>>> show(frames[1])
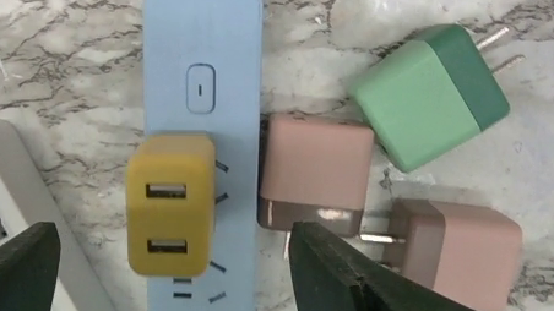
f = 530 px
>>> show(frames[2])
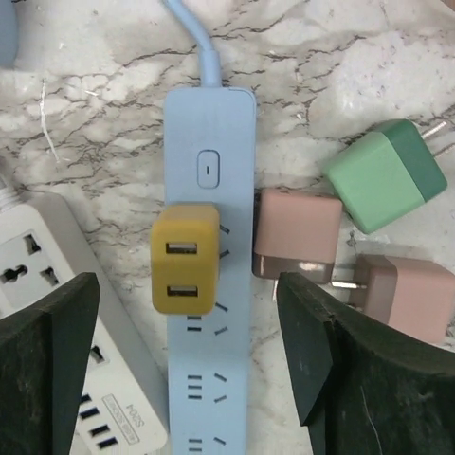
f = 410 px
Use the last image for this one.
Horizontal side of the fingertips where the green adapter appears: right
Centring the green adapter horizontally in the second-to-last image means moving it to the left.
